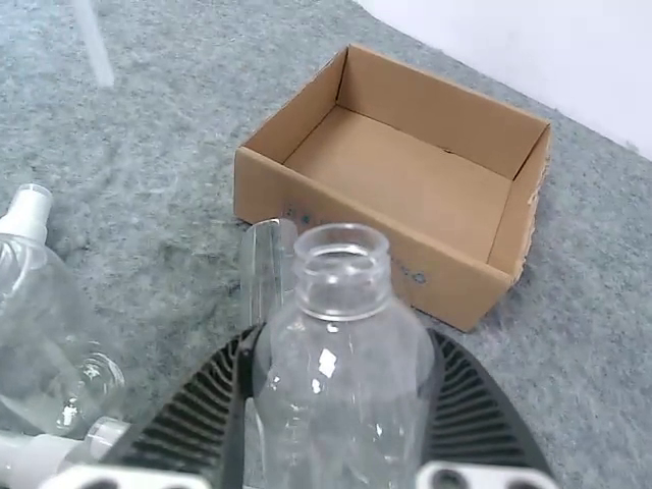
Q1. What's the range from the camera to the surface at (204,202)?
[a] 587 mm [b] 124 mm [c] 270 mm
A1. [c]

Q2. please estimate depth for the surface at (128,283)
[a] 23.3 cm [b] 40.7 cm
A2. [a]

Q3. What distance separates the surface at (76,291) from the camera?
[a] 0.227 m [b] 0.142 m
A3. [a]

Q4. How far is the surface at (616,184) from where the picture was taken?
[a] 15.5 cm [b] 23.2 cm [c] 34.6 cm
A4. [c]

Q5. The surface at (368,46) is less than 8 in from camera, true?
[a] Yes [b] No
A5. [b]

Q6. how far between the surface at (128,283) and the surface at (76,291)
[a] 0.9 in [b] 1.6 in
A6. [a]

